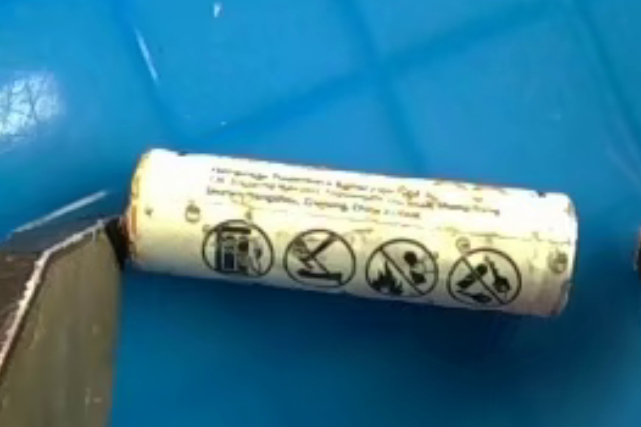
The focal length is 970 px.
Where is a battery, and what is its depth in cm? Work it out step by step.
Location: (357, 240)
Edge pixels: (128, 208), (574, 257)
Size in pixels = sqrt((574 - 128)^2 + (257 - 208)^2) = 449 px
Physical size: about 4.5 cm
Distance = focal length * physical size / size in pixels = 970 * 4.5 / 449 = 9.7 cm
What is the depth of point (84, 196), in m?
0.108
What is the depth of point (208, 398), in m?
0.107
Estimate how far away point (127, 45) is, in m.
0.108
